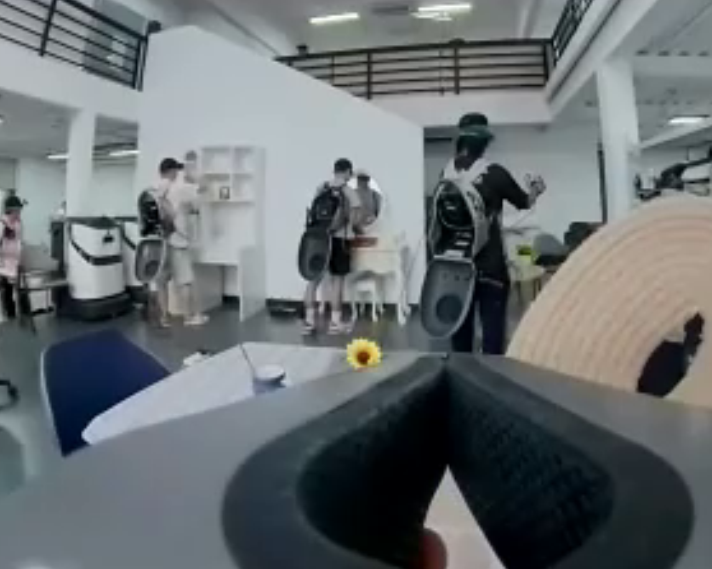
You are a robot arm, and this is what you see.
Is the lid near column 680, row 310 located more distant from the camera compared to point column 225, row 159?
no
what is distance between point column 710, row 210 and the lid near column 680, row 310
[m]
0.063 m
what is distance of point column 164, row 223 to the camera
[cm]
383.2 cm
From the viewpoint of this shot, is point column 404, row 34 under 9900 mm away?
yes
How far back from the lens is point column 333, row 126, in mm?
4119 mm
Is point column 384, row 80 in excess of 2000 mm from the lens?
yes
